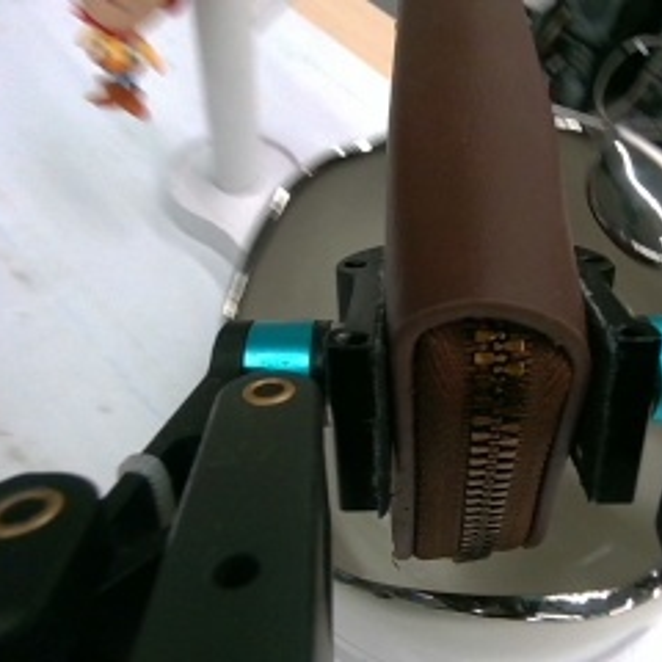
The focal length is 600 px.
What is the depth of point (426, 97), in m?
0.10
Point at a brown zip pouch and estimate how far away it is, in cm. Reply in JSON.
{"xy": [484, 310], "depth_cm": 8.3}
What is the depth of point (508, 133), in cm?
9.8
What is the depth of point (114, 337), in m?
0.22
